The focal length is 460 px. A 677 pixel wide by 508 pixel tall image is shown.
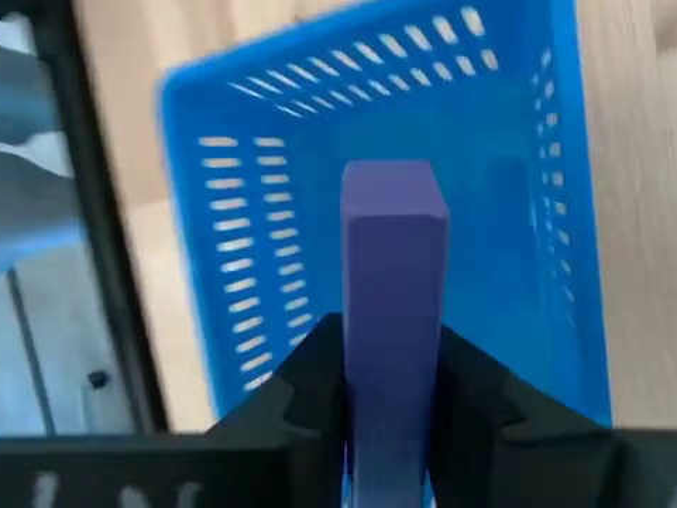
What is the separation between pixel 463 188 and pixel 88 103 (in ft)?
0.616

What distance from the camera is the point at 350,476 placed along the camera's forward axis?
8.4 cm

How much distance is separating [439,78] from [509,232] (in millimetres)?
56

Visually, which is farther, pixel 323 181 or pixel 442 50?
pixel 323 181

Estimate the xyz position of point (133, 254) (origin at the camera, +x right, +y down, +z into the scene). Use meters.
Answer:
(-0.103, 0.000, 0.229)

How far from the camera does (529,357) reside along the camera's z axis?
0.513ft

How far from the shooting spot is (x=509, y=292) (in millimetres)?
155

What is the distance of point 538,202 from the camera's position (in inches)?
5.60

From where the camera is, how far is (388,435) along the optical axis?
0.077m

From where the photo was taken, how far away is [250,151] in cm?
16.3

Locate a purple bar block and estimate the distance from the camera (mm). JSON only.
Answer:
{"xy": [391, 268], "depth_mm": 64}

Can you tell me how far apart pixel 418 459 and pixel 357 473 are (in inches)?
0.44

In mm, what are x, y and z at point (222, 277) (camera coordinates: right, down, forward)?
(-37, 7, 147)

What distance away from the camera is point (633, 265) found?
133 mm

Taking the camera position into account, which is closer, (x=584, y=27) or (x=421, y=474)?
(x=421, y=474)

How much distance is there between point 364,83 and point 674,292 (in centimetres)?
11.2

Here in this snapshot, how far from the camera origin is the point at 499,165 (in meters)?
0.149
